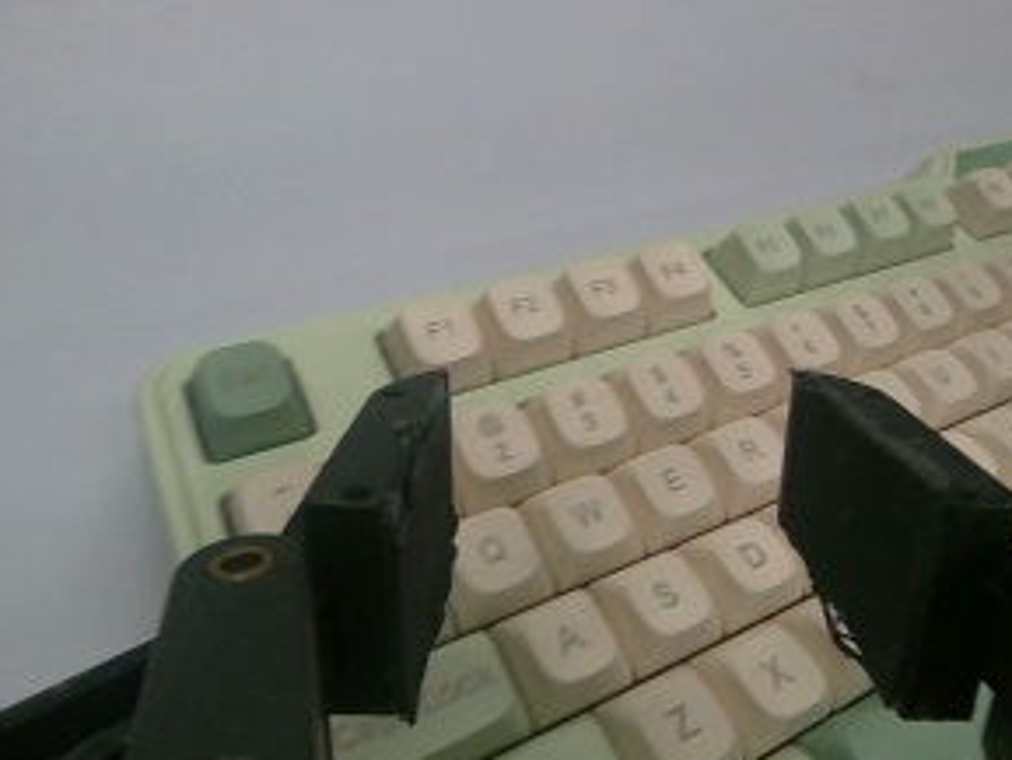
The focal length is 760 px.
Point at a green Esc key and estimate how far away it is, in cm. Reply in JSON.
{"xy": [250, 411], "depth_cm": 13.2}
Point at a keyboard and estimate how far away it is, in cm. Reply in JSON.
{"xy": [649, 709], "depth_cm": 11.6}
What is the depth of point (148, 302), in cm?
19.5
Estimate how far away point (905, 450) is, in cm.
7.6
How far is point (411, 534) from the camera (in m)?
0.076
